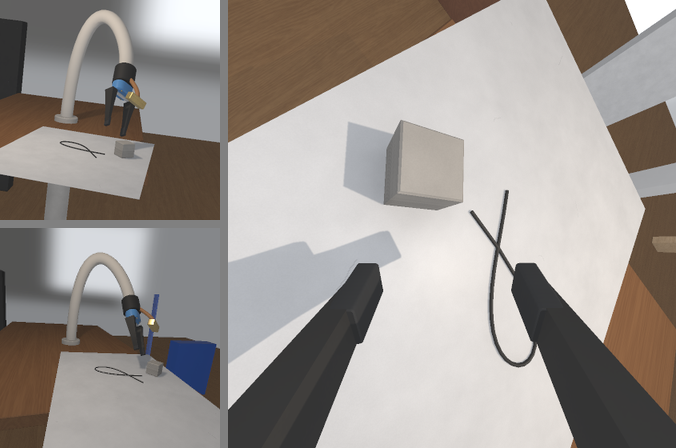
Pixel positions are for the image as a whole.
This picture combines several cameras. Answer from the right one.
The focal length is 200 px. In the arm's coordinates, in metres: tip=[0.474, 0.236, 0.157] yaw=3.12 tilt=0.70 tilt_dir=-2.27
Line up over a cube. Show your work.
Cube: pixel (423, 169)
Going straight down, the gripper lands at: (409, 264)
Offset right in the image ≈ -0.005 m, after correcting for the viewing angle (in raw pixels, the point is right of the landing spot)
Offset up in the image ≈ 0.058 m
Image right, in the arm's axes = (cos(yaw), sin(yaw)) = (cos(3.12), sin(3.12)) = (-1.000, 0.022)
Image up, in the arm's axes = (-sin(yaw), cos(yaw)) = (-0.022, -1.000)
Move = offset right × image right + offset up × image up = -0.005 × (-1.000, 0.022) + 0.058 × (-0.022, -1.000) = (0.004, -0.058) m
Goal = tip + move = (0.474, 0.236) + (0.004, -0.058) = (0.478, 0.178) m
Length of the move = √(0.004² + (-0.058)²) = 0.058 m
Lined up already (within 0.02 m)? 0.058 ≥ 0.02, so no
